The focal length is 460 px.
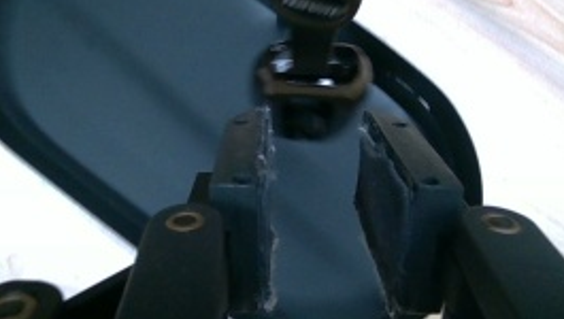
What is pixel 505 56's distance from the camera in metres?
0.262

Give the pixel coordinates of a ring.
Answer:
(316,7)

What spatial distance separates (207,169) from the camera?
0.837 ft

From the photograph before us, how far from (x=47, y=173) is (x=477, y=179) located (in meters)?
0.228

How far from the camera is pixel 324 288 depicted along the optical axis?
0.837 feet

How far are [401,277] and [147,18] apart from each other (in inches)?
8.78

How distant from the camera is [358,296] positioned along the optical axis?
255 millimetres

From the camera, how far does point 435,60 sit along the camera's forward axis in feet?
0.856

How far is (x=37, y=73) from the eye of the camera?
254 mm

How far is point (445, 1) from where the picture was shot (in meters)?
0.262

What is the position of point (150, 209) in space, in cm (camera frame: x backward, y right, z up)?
(-25.4, -7.2, -2.7)

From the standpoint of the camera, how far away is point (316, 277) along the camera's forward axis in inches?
10.05

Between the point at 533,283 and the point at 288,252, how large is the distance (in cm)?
20.1

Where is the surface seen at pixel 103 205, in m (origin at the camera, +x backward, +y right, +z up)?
(-0.253, -0.098, -0.025)

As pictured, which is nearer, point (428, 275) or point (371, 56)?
point (428, 275)

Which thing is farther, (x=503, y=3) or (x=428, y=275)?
(x=503, y=3)

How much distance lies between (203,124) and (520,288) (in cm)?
21.3
